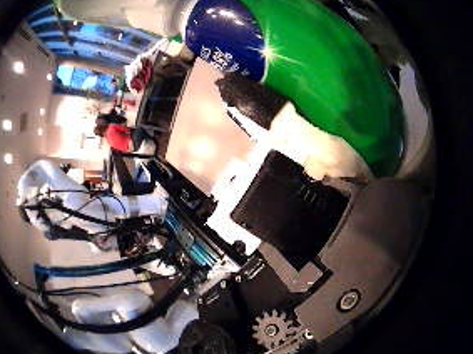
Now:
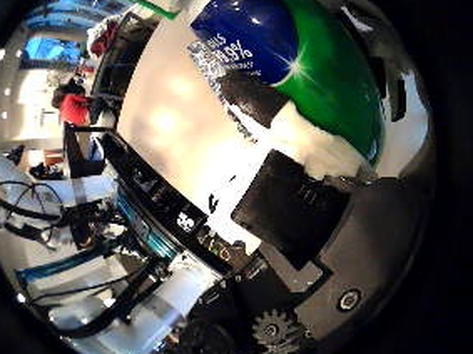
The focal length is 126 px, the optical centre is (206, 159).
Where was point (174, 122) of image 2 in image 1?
[217, 152]
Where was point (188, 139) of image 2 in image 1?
[229, 165]
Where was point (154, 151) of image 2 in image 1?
[201, 175]
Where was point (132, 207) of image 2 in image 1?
[179, 221]
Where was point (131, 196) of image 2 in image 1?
[179, 212]
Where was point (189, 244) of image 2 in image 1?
[229, 252]
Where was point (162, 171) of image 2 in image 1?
[207, 190]
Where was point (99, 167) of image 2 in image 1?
[148, 188]
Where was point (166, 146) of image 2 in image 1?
[211, 171]
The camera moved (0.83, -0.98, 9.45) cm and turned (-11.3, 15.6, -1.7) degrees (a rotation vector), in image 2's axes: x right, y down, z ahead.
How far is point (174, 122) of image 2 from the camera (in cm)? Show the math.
Same point in image 1: (217, 152)
Lens distortion: small
With the camera's turn undone = (217, 152) rotated by (11.3, -15.6, 1.7) degrees = (183, 126)
Parallax in x = 183 - 174 = 9 px, too small to triangulate
Depth ≈ 33.4 cm
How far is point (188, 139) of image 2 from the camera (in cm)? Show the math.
Same point in image 1: (229, 165)
Lens distortion: small
With the camera's turn undone = (229, 165) rotated by (11.3, -15.6, 1.7) degrees = (195, 140)
Parallax in x = 195 - 188 = 7 px, too small to triangulate
Depth ≈ 31.7 cm
